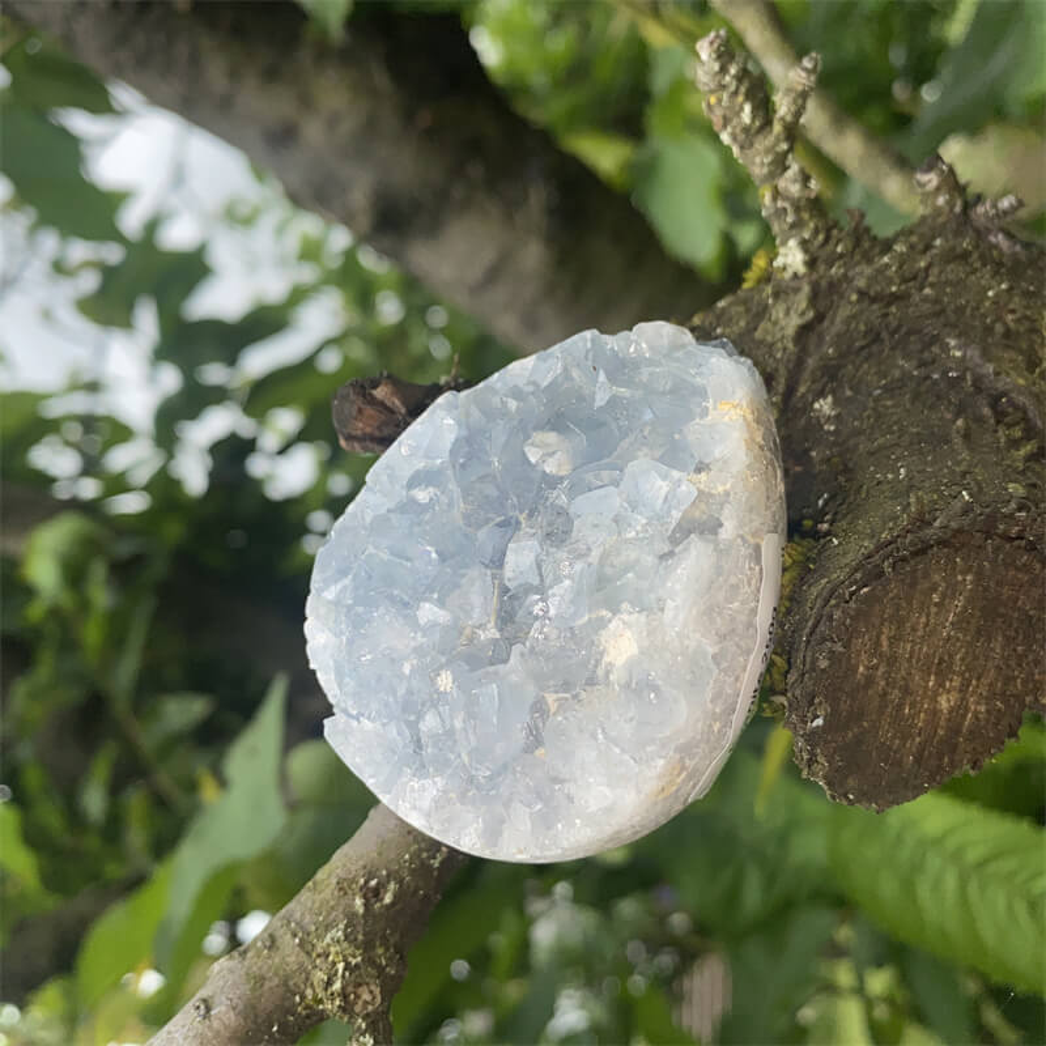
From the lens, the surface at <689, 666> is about 23.8cm away.
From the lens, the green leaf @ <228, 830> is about 36.5cm away.
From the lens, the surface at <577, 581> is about 23.9cm away.
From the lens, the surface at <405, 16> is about 47.2cm away.
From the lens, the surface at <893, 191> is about 32.3cm away.
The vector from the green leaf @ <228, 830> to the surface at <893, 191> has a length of 22.3cm.
